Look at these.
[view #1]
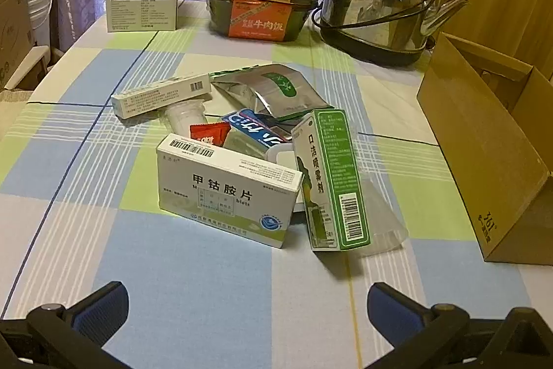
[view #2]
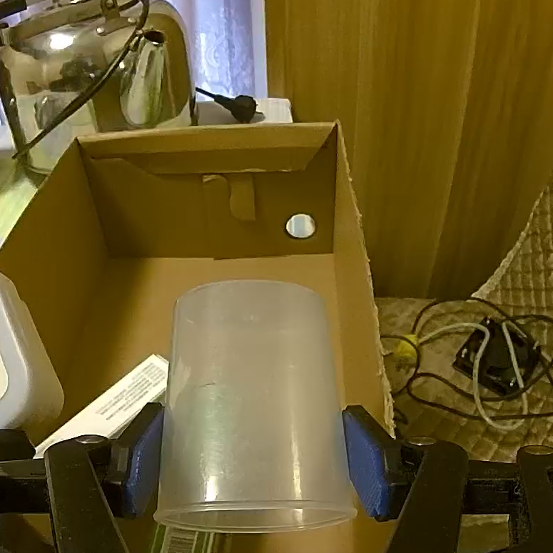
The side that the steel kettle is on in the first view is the right.
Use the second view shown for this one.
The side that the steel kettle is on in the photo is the left.
